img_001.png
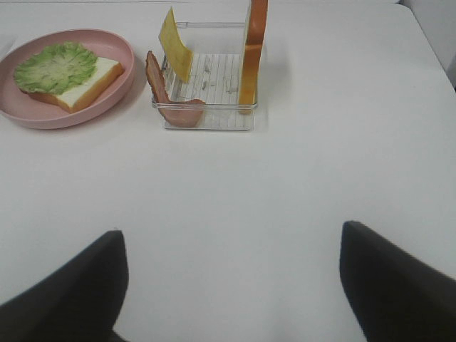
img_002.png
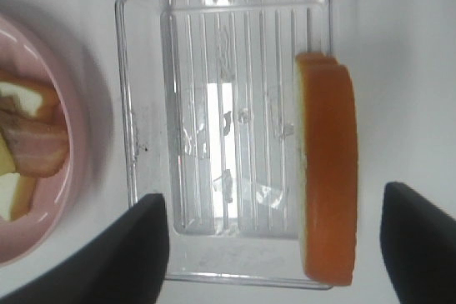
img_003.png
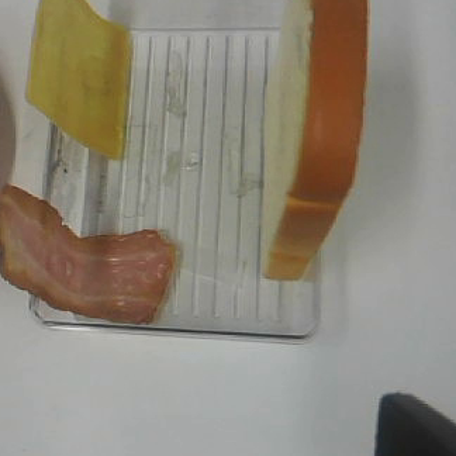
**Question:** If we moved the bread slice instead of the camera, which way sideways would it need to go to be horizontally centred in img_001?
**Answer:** right

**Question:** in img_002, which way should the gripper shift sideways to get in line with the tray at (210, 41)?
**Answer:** left

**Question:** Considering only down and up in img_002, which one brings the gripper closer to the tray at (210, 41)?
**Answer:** up

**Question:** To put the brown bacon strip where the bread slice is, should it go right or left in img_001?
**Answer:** left

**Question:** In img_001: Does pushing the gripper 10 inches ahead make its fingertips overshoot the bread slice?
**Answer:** No

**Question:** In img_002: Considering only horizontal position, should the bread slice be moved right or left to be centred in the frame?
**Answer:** left

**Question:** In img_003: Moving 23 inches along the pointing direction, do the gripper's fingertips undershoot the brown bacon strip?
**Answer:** No

